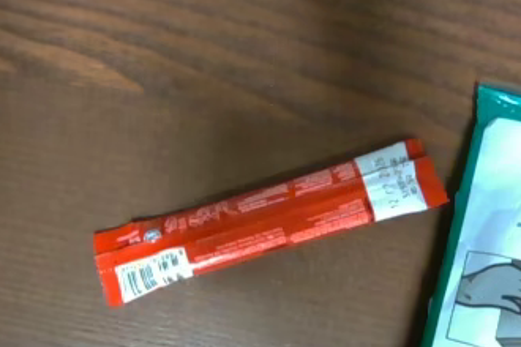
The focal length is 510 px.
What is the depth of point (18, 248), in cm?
23.3
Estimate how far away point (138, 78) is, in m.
0.242
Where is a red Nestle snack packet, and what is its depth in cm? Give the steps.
Pixel: (155, 251)
Opposite edges: (99, 271), (432, 167)
Span in the image = √((432 - 99)² + (271 - 167)²) = 349 px
Actual span ≈ 15.7 cm
Depth = focal length · actual span / span in the image = 510 · 15.7 / 349 = 22.9 cm
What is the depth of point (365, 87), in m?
0.244
